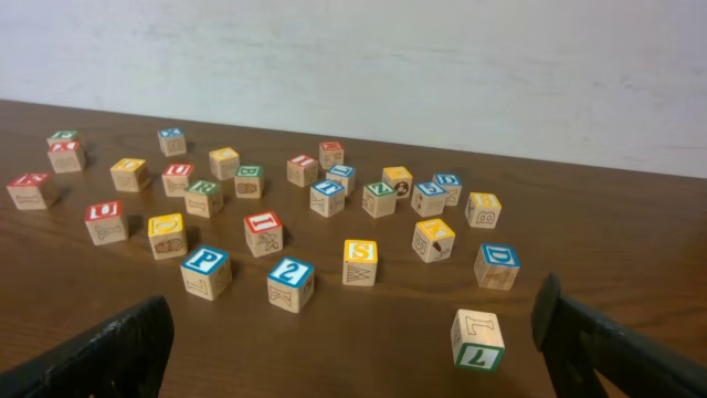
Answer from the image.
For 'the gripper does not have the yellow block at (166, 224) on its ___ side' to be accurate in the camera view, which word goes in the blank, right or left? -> Right.
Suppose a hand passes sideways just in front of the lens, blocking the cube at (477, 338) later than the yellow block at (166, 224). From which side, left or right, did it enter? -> Left.
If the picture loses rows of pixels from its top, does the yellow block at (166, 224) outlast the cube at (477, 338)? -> No.
